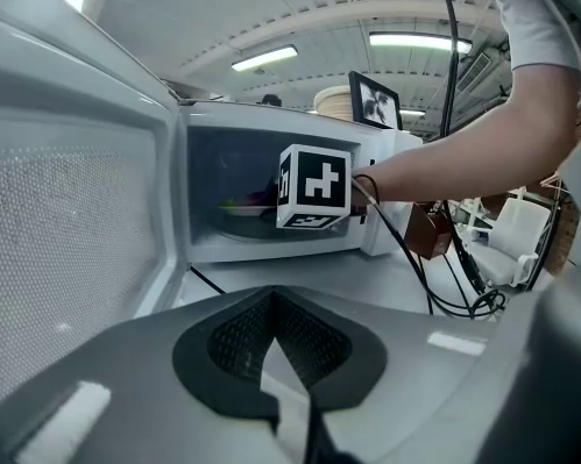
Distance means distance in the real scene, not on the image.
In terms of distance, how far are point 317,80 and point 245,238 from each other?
3.86 meters

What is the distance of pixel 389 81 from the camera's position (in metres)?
2.33

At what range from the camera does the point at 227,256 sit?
270mm

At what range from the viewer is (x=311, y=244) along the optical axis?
12.15 inches

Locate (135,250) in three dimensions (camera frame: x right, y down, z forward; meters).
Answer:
(-0.130, 0.020, 0.119)

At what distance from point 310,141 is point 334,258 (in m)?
0.22

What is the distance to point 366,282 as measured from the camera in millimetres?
281

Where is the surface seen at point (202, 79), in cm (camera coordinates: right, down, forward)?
(-176.3, -302.3, 245.3)

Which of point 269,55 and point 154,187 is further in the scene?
point 269,55

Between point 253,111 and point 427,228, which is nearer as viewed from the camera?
point 253,111

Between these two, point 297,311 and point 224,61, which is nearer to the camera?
point 297,311

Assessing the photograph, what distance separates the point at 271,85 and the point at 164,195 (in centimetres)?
410.3

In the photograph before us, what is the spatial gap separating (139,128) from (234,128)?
12.3 centimetres

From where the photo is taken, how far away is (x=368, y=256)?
0.35 m

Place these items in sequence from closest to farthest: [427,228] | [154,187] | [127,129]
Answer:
1. [127,129]
2. [154,187]
3. [427,228]

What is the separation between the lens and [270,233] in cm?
31.0

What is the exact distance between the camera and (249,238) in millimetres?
288

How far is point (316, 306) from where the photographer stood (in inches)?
3.42

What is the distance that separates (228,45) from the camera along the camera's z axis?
5.289ft

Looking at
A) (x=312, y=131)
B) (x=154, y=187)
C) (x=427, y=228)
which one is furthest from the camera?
(x=427, y=228)

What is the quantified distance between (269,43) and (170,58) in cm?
171.6

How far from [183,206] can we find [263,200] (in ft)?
0.46

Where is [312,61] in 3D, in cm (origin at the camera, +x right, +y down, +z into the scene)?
(42.4, -278.0, 207.1)
